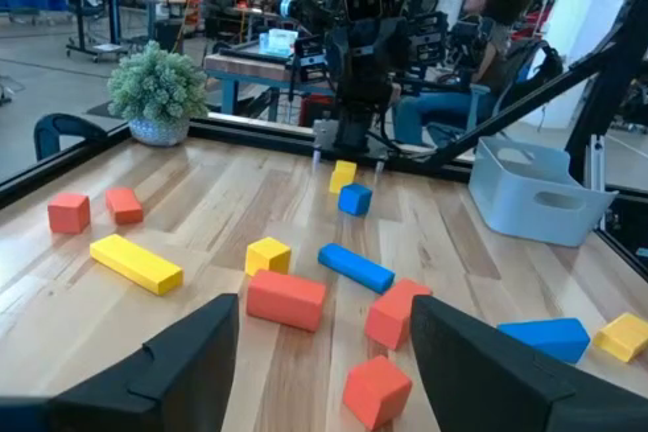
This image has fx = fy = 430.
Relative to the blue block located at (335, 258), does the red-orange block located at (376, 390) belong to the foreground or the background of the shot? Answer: the foreground
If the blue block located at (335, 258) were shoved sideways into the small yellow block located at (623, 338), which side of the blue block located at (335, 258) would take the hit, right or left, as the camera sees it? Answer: right
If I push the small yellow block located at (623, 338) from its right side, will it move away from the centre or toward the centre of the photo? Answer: toward the centre
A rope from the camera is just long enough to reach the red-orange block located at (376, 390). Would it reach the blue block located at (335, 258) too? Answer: no
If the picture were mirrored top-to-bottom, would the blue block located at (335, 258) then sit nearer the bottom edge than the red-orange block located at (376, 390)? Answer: yes
